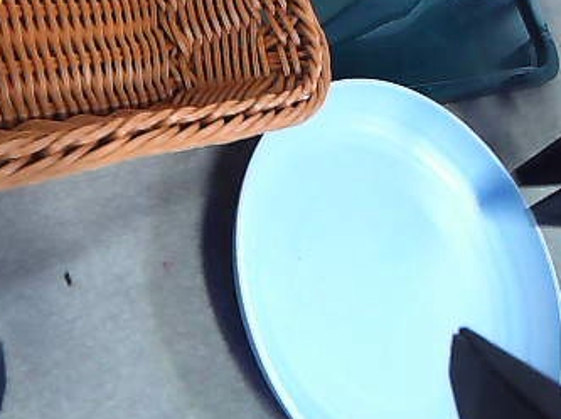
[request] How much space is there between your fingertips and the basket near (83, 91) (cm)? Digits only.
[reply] 20.9
